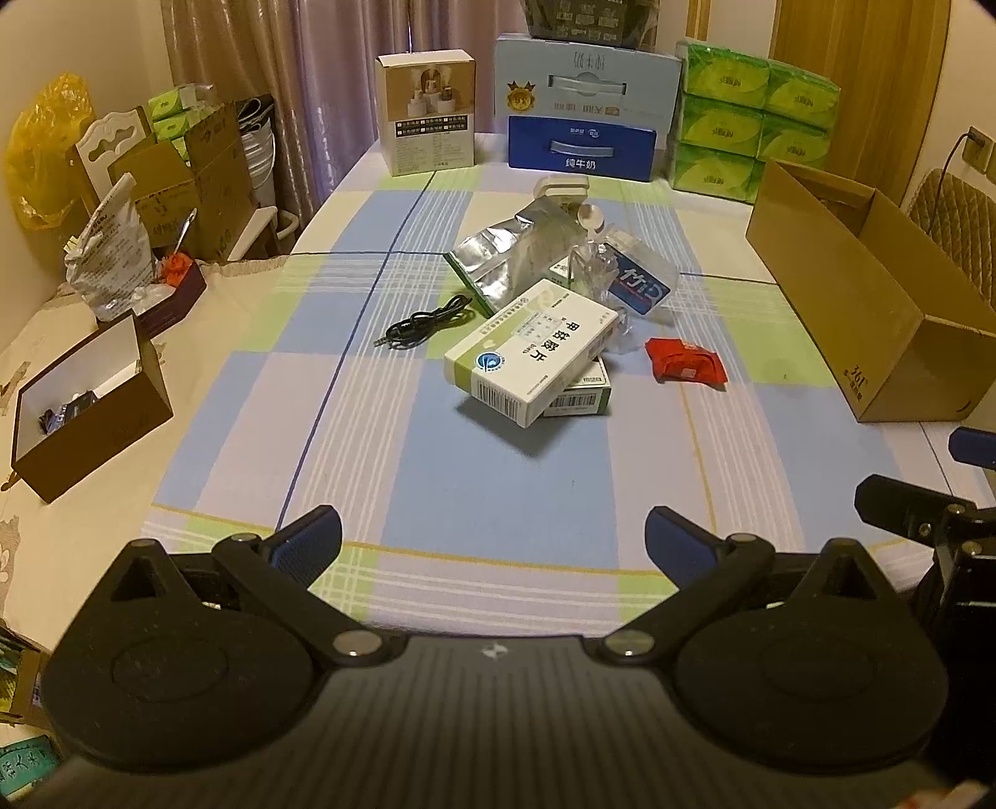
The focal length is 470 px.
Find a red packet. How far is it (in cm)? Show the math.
Position in the image: (685, 364)
Endpoints: (683, 382), (689, 343)
Size in the image = √((689 − 683)² + (382 − 343)²) = 39 px
Actual size ≈ 3.2 cm
Depth = focal length × actual size / size in the image = 470 × 3.2 / 39 = 38.6 cm
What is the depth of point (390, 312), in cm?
42.2
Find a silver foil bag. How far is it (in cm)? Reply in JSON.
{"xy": [505, 259], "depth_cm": 41.7}
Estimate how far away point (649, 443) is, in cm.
32.4
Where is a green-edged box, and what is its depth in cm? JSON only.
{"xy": [582, 399], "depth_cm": 32.5}
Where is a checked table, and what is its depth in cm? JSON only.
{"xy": [498, 473], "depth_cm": 30.7}
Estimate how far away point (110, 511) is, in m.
0.53
